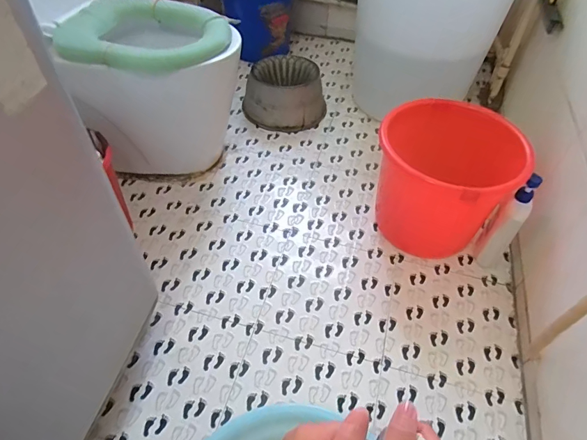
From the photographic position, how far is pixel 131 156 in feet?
3.984

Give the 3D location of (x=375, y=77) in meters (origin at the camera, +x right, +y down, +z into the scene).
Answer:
(0.305, -0.528, 1.466)

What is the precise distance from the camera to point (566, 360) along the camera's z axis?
0.726 m

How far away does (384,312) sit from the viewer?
0.976 m

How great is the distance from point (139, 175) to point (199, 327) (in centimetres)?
57.8

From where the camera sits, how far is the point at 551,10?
3.534 ft

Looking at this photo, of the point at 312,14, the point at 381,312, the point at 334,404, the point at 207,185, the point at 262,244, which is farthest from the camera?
the point at 312,14

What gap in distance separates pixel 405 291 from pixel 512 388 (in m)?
0.306

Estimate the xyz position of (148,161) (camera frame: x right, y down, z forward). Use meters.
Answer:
(-0.451, -0.181, 1.230)

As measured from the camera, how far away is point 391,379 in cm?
87.2

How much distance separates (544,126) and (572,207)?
1.050 feet

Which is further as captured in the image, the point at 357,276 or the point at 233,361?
the point at 357,276

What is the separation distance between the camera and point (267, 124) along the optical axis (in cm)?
142.3

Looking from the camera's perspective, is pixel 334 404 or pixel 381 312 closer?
pixel 334 404

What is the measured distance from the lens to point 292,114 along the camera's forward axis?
139.0 cm

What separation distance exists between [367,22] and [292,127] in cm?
43.4

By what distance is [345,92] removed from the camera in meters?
1.600

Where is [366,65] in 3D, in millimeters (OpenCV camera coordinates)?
(267, -564, 1445)

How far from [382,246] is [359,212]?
137mm

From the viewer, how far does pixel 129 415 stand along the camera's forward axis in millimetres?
806

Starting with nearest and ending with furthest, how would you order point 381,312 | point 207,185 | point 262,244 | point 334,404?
point 334,404 < point 381,312 < point 262,244 < point 207,185

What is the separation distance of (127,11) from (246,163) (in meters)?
0.541

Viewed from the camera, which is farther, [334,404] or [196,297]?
[196,297]
